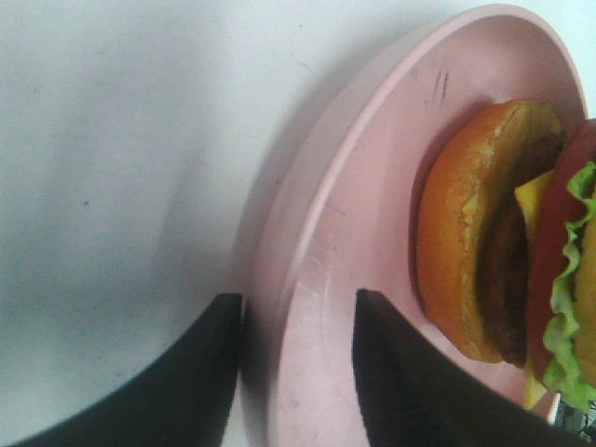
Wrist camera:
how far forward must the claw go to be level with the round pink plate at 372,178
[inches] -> Around 1.9 inches.
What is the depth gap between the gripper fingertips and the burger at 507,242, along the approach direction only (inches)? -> Around 1.3 inches.
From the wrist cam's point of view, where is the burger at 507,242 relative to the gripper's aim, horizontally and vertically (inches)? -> 2.7 inches right / 0.3 inches up.
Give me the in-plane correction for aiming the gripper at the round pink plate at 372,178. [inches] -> 1.0 inches right / 1.0 inches up.
